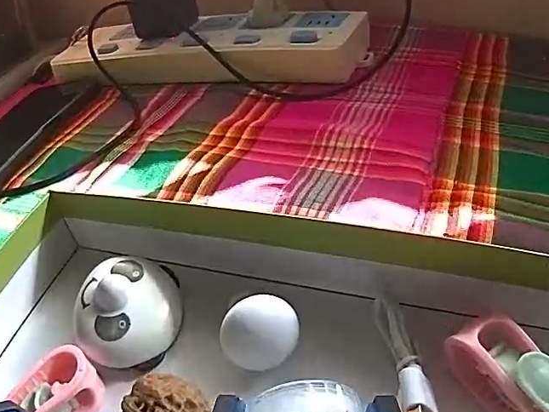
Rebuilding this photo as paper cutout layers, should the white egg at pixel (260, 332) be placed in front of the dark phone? yes
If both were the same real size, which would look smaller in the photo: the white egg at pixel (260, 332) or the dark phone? the dark phone
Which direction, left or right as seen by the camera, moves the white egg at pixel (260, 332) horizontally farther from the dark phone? right
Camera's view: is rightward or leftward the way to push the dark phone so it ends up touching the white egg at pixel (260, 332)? rightward
